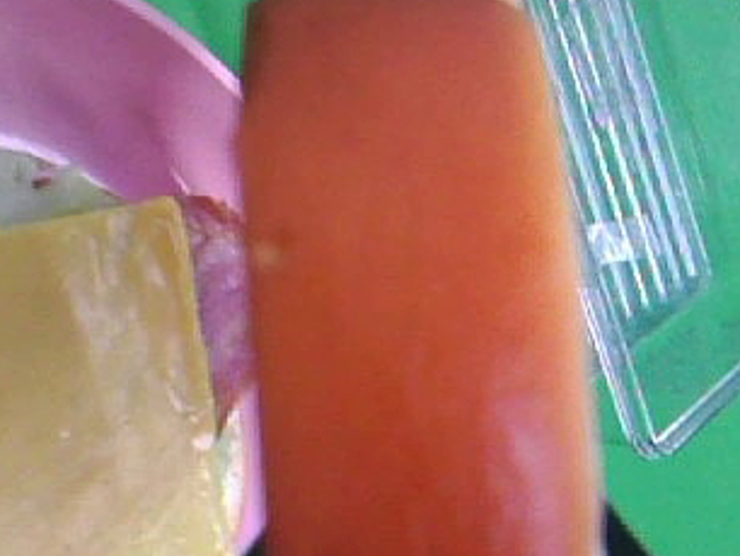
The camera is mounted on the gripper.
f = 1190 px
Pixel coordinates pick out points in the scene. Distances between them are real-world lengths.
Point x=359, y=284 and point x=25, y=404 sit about 17.1 cm from each other.
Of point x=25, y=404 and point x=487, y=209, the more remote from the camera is point x=25, y=404.
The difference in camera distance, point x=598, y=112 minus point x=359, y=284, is 33.4 cm.
